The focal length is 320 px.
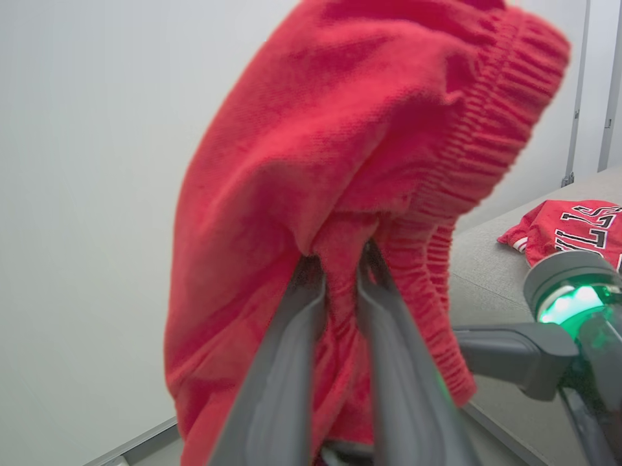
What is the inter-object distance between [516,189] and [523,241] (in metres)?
0.717

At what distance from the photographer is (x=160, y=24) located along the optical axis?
502 millimetres

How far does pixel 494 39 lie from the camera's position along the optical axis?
71 mm

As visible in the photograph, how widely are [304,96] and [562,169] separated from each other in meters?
1.511

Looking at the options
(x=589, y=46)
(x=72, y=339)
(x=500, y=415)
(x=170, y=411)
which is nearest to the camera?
(x=500, y=415)

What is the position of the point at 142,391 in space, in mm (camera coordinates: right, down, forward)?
(-325, 309, 657)

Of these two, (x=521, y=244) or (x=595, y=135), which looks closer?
(x=521, y=244)

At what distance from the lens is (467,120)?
7.3 centimetres

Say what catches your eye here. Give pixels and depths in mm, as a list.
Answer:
- seat (499, 272): 482 mm
- red jersey (583, 233): 392 mm
- shorts (349, 162): 75 mm

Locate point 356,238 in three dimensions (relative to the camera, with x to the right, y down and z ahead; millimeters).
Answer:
(13, 1, 86)

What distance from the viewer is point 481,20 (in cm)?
7.1

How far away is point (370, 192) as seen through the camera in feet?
0.268

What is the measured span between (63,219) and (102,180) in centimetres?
8.1

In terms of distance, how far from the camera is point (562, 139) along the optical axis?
3.601 feet

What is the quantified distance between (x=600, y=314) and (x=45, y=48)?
650 millimetres

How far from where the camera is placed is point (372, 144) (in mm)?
74

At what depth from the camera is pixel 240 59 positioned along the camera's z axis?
1.862 feet

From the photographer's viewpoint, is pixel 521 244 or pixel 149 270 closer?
pixel 521 244
